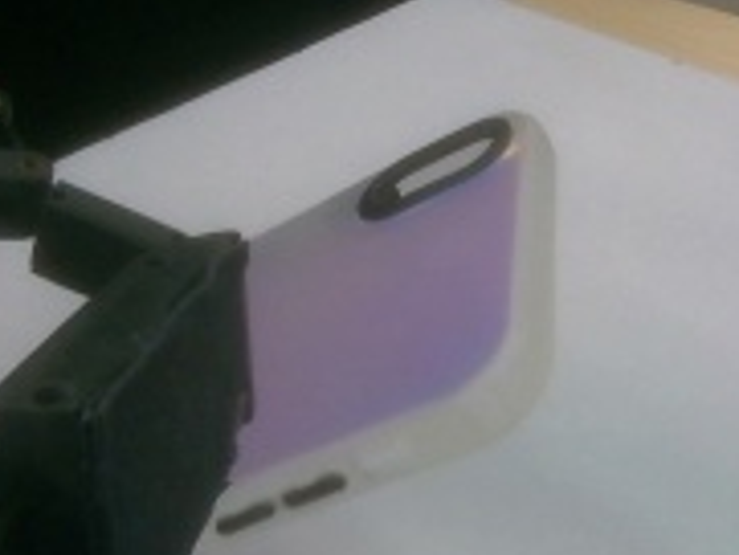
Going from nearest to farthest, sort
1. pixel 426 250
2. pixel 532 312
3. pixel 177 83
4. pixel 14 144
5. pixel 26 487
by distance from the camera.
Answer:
1. pixel 26 487
2. pixel 532 312
3. pixel 426 250
4. pixel 14 144
5. pixel 177 83

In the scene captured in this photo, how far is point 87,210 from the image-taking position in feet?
0.670

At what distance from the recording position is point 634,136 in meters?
0.406

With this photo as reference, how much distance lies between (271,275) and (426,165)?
0.125ft

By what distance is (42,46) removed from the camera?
89.0 cm

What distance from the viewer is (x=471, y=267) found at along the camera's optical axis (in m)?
0.130

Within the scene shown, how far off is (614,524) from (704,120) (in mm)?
228

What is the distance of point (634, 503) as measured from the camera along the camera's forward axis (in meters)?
0.258

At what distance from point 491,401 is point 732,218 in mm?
273

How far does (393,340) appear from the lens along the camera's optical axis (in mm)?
129

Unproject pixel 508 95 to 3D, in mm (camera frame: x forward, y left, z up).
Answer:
(457, -74, 95)

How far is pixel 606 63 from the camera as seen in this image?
465mm

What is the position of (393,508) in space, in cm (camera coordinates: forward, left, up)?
(27.7, -0.9, -7.0)

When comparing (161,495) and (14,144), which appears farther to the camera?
(14,144)

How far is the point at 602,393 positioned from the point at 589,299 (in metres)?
0.049

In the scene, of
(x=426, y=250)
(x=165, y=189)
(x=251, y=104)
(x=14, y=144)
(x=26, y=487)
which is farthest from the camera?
(x=251, y=104)

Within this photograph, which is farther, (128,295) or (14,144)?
(14,144)

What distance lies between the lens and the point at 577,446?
0.278 meters

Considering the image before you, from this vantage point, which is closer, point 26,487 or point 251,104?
point 26,487

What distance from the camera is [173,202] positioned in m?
0.441

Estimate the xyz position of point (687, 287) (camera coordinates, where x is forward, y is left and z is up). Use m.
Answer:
(0.321, -0.120, -0.004)

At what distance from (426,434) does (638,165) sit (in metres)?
0.306
